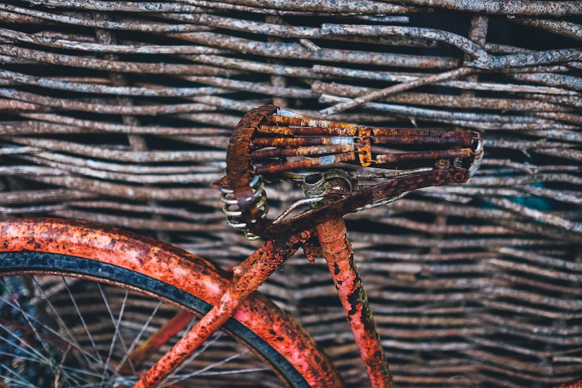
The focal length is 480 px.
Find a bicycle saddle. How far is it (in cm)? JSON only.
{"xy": [332, 146], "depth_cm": 48.8}
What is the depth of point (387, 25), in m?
0.651
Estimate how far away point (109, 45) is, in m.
0.692
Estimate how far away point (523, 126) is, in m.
0.703
